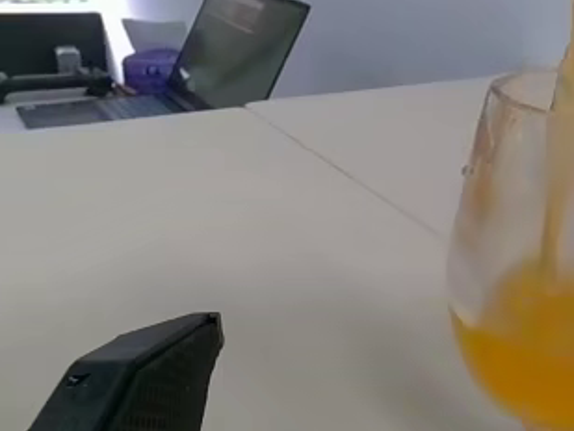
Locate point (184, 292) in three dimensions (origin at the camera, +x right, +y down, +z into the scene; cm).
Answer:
(-5.5, 4.3, 41.8)

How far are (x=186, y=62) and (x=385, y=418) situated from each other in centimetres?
82.4

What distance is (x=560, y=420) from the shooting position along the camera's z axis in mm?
177

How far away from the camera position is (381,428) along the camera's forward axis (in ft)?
1.026

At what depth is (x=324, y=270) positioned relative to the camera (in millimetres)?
441

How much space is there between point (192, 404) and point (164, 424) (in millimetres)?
10

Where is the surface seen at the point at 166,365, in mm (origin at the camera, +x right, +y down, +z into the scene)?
(-13, 17, 84)

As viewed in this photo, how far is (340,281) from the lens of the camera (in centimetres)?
42.8

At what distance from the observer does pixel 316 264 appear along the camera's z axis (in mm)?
448

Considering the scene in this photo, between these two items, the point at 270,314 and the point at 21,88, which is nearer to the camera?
the point at 270,314

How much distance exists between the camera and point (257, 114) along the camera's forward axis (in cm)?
73.2

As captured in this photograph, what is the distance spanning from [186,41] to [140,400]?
40.90 inches

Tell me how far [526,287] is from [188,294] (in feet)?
0.885

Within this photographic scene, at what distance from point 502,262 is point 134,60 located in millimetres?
981

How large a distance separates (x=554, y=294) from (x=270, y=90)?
0.798 metres

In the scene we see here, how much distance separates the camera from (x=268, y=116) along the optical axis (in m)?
0.724

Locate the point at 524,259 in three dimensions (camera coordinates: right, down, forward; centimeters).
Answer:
(5.7, 1.0, 17.0)

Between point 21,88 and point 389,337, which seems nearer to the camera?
point 389,337

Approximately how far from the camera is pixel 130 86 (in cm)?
109.1

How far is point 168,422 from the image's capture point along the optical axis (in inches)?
3.29
